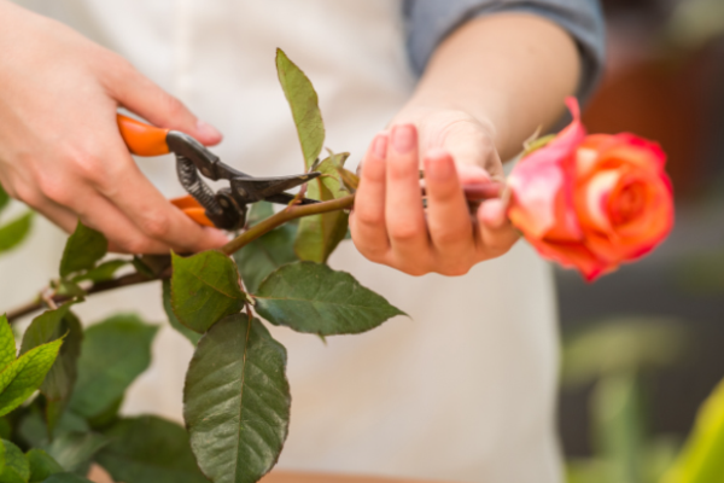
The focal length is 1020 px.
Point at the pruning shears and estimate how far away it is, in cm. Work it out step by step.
Location: (214, 169)
Endpoints: (120, 128), (315, 201)
Size in pixels = sqrt((315 - 120)^2 + (201 - 128)^2) = 208 px
Physical size: about 11.8 cm
Distance = focal length * physical size / size in pixels = 1020 * 11.8 / 208 = 57.9 cm
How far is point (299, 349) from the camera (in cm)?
84.2
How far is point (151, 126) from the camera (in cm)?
58.2
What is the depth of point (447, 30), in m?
0.784
